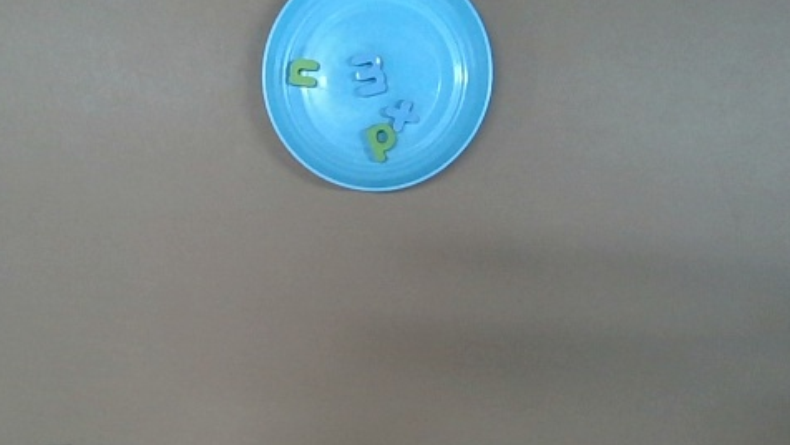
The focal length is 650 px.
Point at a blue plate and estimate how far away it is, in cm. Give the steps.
Position in the image: (377, 70)
Endpoints: (263, 73), (492, 73)
Apparent size = 492 - 263 = 229 px
Real size ~ 19.8 cm
Distance = focal length * real size / apparent size = 650 * 19.8 / 229 = 56.2 cm
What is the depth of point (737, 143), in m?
0.581
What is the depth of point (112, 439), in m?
0.643
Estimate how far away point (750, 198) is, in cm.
58.8
